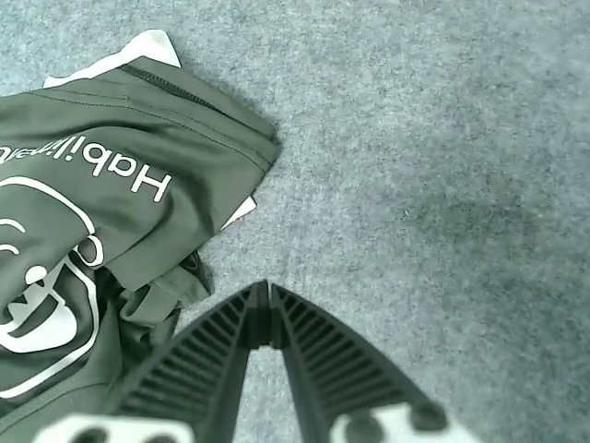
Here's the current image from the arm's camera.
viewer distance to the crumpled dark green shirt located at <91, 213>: 22.5 centimetres
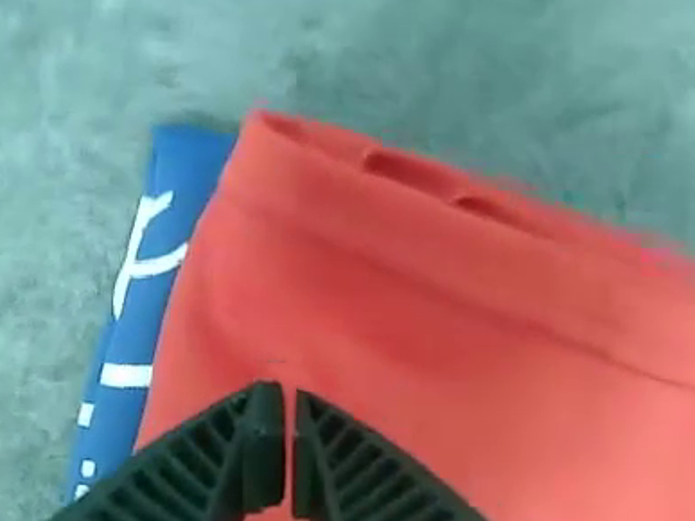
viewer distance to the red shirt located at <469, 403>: 16.6 centimetres
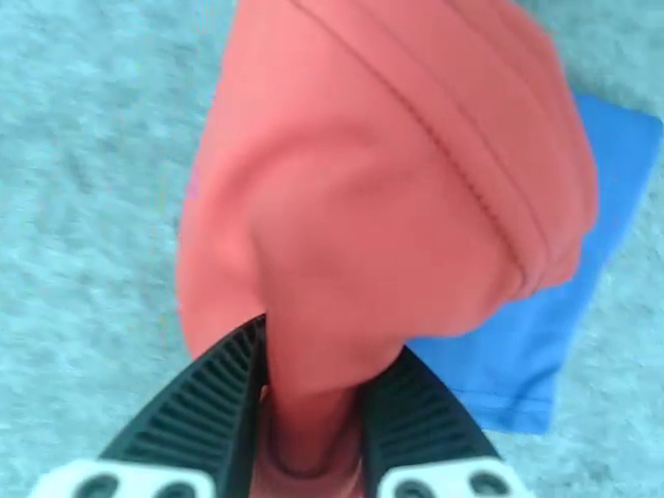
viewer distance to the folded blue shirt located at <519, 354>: 22.9 centimetres
